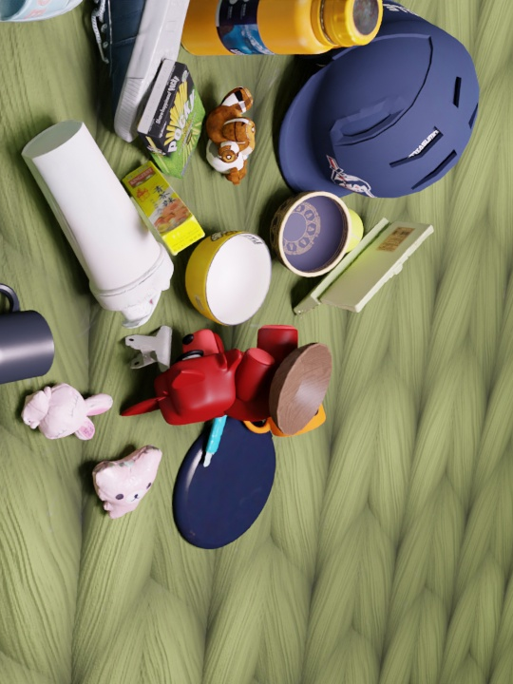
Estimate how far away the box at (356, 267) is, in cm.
122.4
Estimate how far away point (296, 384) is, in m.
1.02
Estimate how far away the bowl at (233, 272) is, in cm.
108.4
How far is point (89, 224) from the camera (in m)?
0.88
